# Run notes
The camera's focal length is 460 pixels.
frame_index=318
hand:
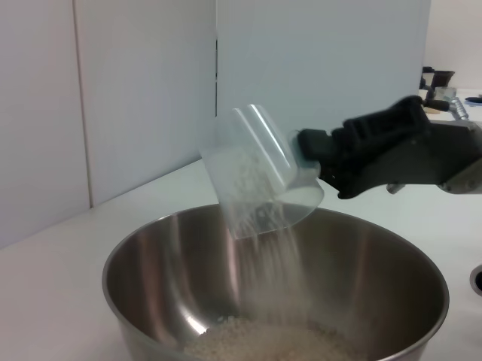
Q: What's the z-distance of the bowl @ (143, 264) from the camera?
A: 33.9cm.
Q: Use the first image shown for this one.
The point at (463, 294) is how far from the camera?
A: 43.9cm.
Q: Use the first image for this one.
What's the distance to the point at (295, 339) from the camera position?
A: 36.2cm.
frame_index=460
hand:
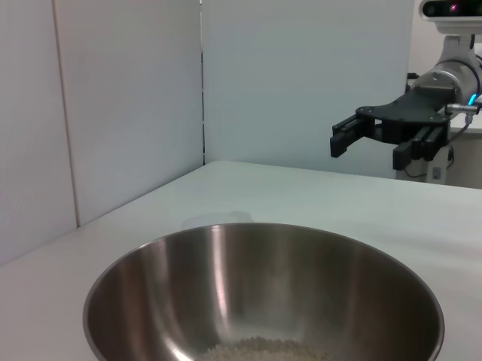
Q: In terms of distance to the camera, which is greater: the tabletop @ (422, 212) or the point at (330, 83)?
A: The point at (330, 83).
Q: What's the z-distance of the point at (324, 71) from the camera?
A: 87.1cm.
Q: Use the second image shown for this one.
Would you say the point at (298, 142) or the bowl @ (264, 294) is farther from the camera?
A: The point at (298, 142).
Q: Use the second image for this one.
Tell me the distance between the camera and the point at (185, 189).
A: 78.8cm.
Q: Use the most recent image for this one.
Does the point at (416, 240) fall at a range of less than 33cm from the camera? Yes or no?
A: No.
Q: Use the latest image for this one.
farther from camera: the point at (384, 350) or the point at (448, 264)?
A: The point at (448, 264).
